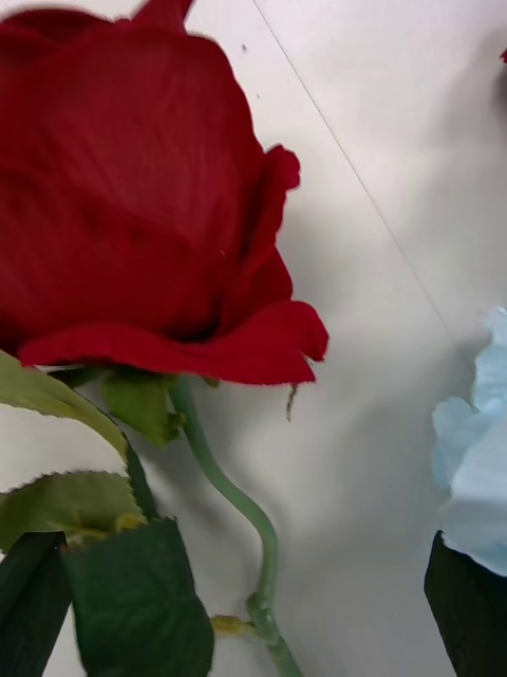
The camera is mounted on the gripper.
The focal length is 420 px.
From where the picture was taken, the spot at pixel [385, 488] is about 131mm away.
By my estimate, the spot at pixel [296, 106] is 131mm from the camera.
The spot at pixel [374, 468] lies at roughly 131mm from the camera.
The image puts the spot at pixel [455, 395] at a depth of 135mm.
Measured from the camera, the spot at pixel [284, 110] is 131mm away.
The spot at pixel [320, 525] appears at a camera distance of 128mm.
